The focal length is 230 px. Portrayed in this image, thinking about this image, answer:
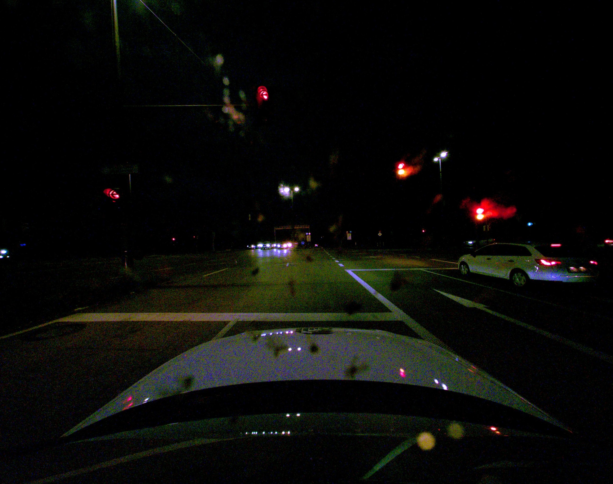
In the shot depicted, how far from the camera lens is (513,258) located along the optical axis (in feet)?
23.6

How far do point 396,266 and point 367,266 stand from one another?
1.60 meters

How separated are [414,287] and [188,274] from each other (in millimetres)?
10063

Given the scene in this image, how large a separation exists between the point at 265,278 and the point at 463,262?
8344 mm

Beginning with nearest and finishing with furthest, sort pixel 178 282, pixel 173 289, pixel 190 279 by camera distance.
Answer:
pixel 173 289 < pixel 178 282 < pixel 190 279

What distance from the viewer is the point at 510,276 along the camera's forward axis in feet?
24.1

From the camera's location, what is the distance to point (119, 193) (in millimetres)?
7506

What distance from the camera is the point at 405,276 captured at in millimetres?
9653

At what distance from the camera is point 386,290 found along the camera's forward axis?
22.9ft

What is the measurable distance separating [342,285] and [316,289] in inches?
43.3

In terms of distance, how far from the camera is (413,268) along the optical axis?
1234 centimetres

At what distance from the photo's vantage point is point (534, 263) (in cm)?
659

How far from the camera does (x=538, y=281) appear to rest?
650cm

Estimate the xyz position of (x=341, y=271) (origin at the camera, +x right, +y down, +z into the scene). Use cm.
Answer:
(155, 152, 1158)

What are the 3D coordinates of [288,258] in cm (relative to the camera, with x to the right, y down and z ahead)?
(-211, 166, 2185)

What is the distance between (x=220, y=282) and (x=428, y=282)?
7.70m

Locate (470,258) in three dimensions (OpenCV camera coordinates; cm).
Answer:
(633, 68, 908)

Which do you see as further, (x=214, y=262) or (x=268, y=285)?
(x=214, y=262)

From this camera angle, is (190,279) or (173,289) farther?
(190,279)

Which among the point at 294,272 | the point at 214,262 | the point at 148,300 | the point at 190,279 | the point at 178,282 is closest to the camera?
the point at 148,300

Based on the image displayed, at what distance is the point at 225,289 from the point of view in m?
7.55

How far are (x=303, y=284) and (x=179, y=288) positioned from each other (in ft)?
13.9

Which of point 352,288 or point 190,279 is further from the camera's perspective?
point 190,279
